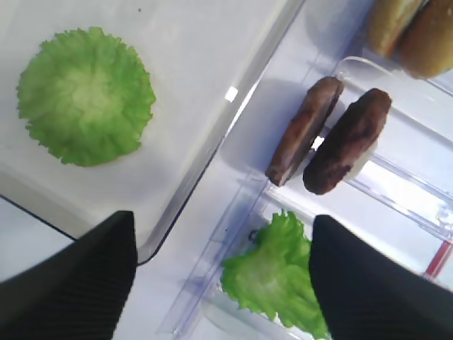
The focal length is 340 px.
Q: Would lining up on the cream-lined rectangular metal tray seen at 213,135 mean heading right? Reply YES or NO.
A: NO
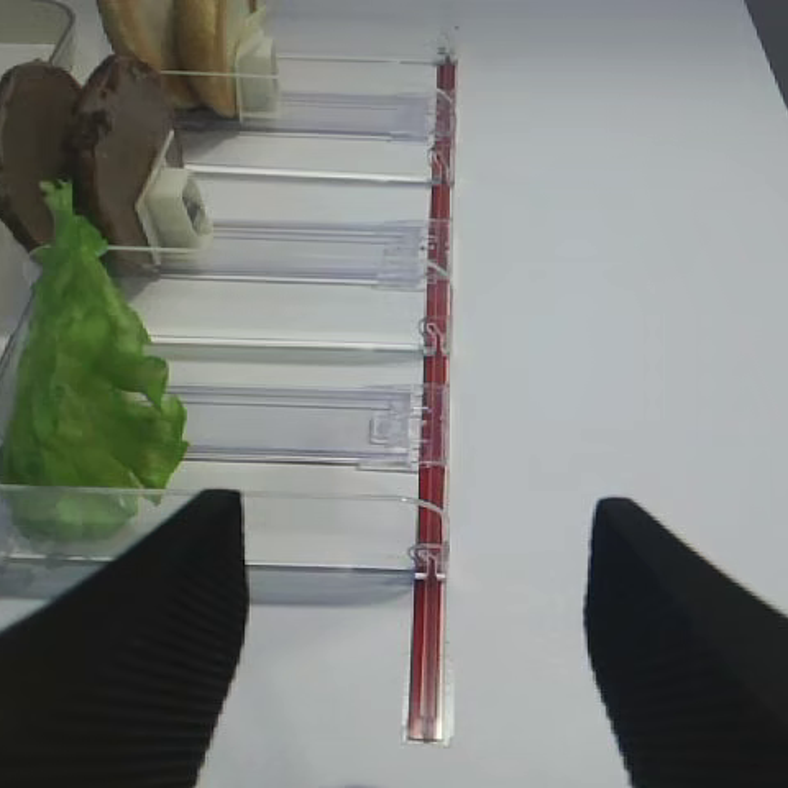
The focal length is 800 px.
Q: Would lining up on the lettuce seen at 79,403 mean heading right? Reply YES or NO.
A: NO
